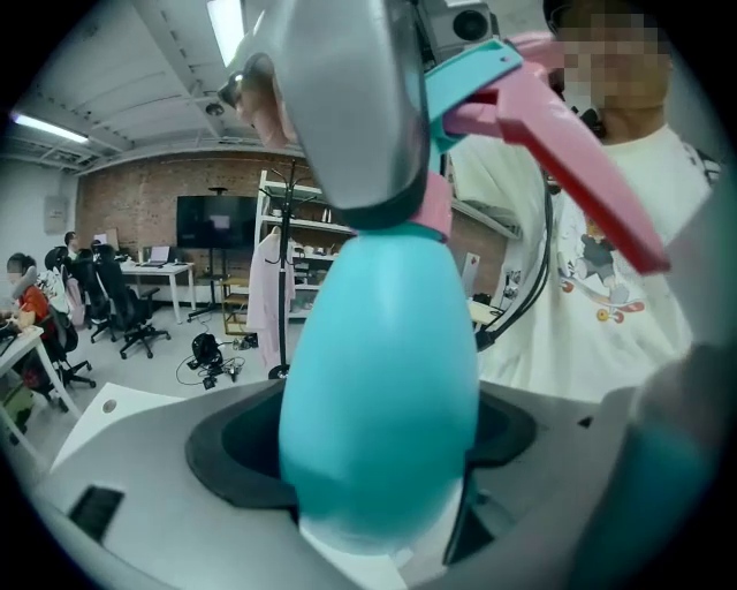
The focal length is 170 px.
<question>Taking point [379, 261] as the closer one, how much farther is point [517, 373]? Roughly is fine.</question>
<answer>110 mm</answer>
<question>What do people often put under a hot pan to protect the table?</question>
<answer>A trivet or heat mat.</answer>
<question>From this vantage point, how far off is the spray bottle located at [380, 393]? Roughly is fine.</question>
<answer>54 mm</answer>
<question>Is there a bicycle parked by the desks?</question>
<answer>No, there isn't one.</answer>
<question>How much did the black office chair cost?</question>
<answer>The photo can't tell that.</answer>
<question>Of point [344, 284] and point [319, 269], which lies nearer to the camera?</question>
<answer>point [344, 284]</answer>
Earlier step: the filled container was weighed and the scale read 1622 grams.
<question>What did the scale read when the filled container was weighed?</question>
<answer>The scale read 1622 grams.</answer>
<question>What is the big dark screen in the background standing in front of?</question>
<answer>The screen is standing in front of a brick wall.</answer>
